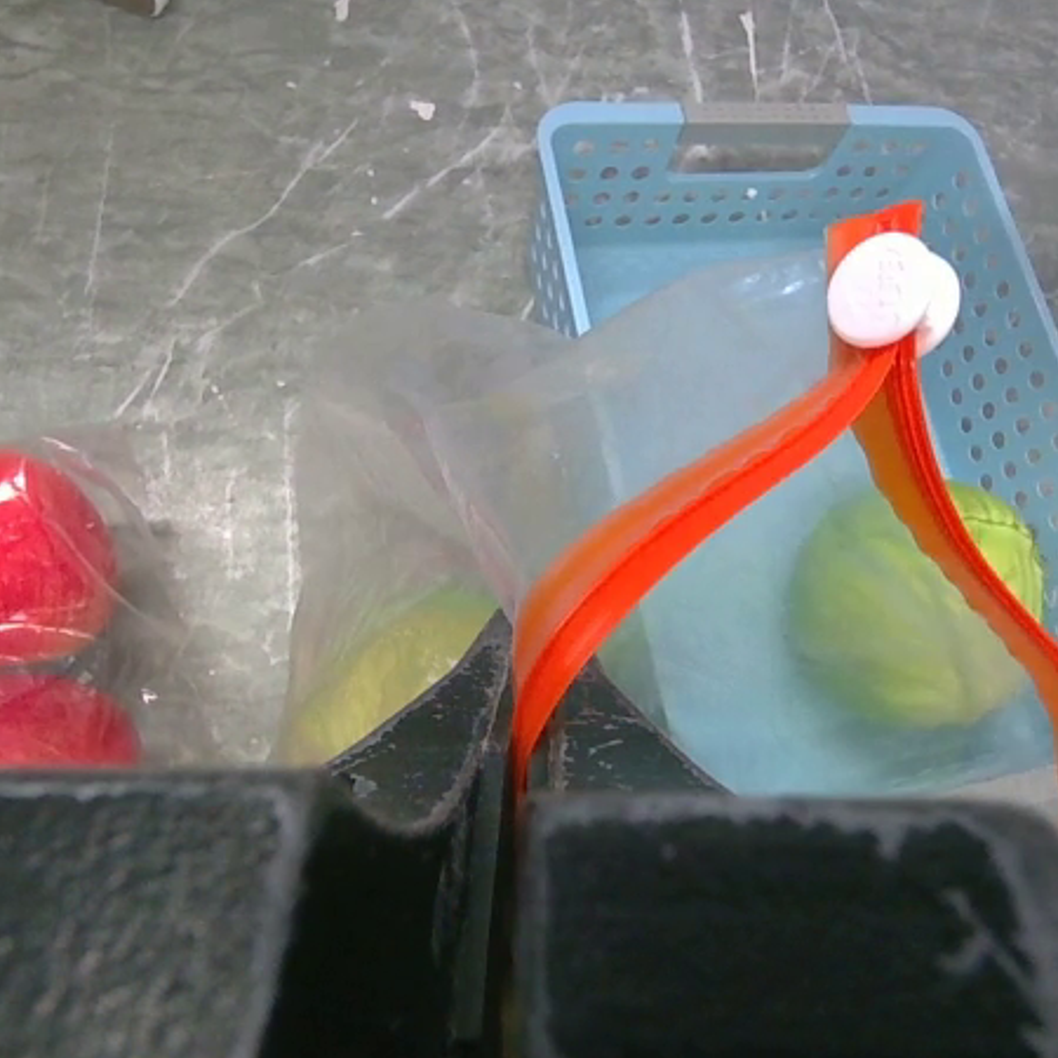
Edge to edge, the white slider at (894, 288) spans 1.8 cm.
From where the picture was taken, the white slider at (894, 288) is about 12.7 cm away.
